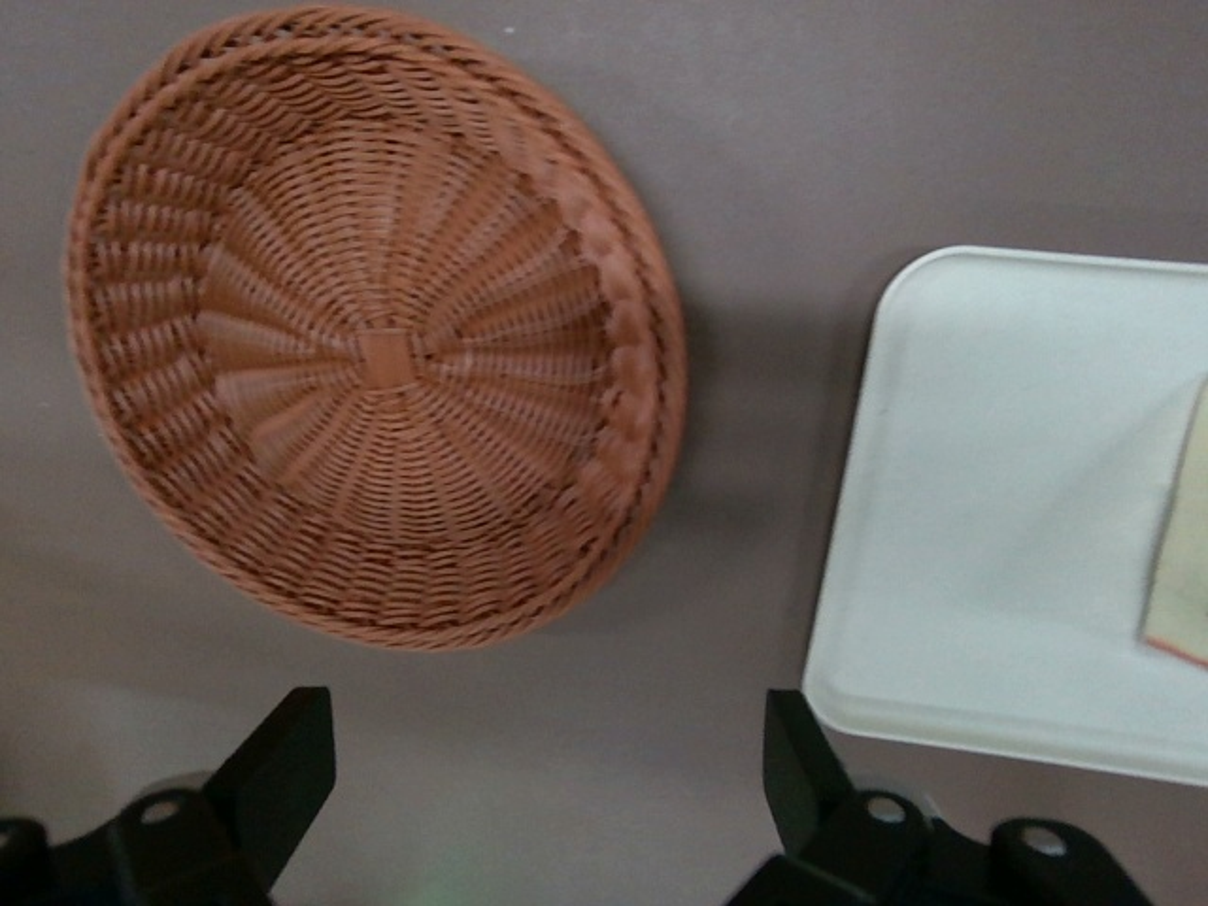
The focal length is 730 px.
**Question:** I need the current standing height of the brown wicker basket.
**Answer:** 6.0 cm

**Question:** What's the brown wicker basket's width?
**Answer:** 28.4 cm

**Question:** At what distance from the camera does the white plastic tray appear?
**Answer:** 34.7 cm

